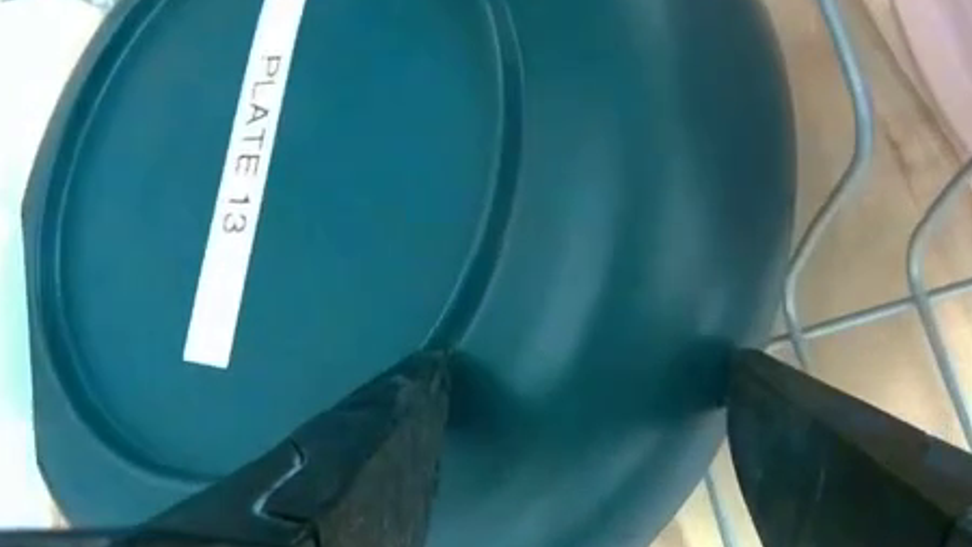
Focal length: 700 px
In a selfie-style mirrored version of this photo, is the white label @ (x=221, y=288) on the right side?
yes
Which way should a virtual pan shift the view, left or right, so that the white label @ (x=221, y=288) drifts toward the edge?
right
